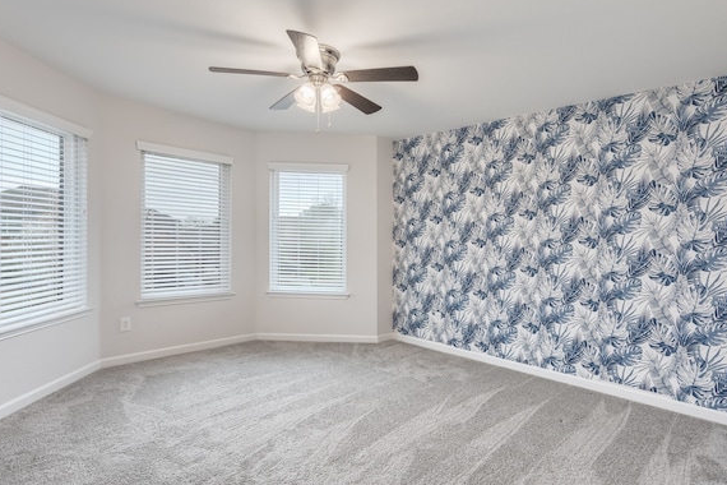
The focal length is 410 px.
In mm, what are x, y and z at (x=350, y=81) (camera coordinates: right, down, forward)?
(-79, -961, 2471)

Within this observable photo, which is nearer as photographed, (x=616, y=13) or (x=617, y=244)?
(x=616, y=13)

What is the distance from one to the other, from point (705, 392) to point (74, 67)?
16.6 ft

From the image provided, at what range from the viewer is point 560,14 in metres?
2.17

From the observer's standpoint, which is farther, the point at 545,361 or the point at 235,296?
the point at 235,296

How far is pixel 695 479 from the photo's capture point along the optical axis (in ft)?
6.91

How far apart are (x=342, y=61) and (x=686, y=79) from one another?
2.43 metres

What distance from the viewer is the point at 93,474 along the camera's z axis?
2117mm

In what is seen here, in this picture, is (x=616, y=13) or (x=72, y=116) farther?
(x=72, y=116)

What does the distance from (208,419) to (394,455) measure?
1289 mm

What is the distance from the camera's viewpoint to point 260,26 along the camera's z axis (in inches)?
92.3

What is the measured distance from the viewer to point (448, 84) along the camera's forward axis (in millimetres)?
3130

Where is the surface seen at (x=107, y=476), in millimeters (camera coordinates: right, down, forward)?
(-1294, 1185, 2094)

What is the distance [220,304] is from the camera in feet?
14.9

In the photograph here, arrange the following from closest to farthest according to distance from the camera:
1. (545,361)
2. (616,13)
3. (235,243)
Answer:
(616,13) → (545,361) → (235,243)

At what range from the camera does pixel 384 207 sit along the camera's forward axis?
4.83m

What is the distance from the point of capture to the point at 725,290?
278 centimetres

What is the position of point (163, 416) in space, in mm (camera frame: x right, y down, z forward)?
(-1344, 1174, 2788)

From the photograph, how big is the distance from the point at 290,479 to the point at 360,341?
2.68 meters

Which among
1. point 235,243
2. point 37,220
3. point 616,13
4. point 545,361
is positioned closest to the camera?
point 616,13

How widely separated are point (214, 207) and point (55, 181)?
4.79 feet

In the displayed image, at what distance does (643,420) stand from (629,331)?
2.25 ft

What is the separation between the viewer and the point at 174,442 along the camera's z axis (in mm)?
2455
